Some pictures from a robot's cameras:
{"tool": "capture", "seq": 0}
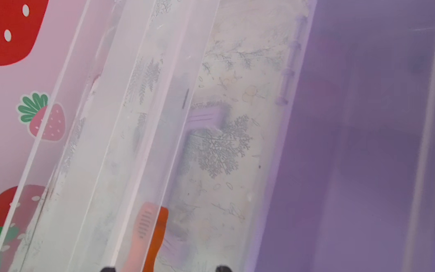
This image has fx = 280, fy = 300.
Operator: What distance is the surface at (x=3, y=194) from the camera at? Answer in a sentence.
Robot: Its depth is about 16.4 inches.
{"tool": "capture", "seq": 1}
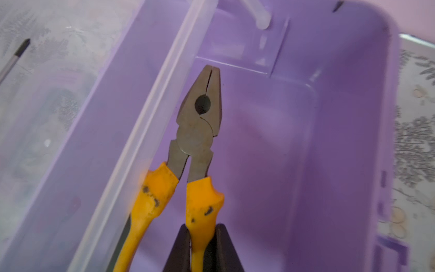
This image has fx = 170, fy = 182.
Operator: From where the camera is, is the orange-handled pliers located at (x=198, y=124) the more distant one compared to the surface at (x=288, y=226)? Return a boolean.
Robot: false
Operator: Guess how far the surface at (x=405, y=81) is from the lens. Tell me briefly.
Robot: About 6.8 inches from the camera.
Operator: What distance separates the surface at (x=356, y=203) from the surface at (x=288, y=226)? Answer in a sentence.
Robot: That's roughly 2.6 inches.
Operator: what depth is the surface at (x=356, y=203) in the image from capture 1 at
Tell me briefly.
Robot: 3.4 inches or so.
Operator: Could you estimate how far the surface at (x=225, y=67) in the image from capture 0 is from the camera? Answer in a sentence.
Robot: The depth is 11.0 inches.
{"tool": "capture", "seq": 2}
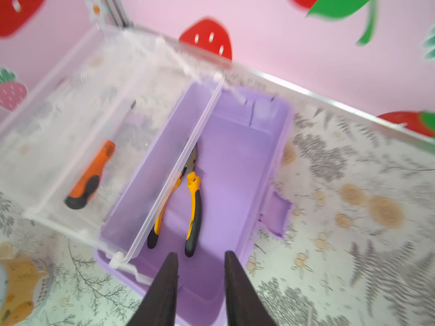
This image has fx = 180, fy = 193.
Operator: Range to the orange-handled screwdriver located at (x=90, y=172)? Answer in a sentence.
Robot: It's 7.8 inches away.
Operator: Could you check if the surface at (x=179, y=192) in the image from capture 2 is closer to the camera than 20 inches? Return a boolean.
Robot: true
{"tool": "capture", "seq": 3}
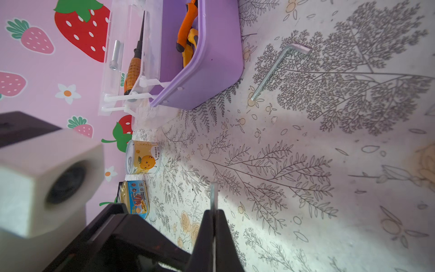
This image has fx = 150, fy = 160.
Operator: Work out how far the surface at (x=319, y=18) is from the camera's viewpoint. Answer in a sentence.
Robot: The camera is 5.3 inches from the surface at (x=319, y=18).
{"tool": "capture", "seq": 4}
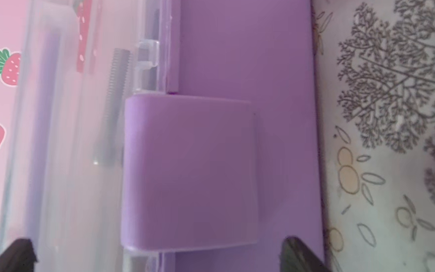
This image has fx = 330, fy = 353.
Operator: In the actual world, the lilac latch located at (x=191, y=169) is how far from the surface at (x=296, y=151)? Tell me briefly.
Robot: About 2.0 inches.
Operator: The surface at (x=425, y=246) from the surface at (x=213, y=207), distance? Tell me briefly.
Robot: 2.4 inches
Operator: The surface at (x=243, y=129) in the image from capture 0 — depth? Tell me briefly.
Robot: 9.7 inches or so.
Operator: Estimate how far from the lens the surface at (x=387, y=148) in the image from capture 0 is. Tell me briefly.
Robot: 7.5 inches.
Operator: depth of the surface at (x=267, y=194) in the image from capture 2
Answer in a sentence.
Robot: The depth is 8.0 inches.
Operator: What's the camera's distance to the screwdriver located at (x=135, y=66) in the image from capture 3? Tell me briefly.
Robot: Roughly 10.5 inches from the viewpoint.
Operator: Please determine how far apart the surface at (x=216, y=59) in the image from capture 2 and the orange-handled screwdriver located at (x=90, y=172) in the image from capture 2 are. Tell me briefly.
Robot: Straight line: 13.4 inches.
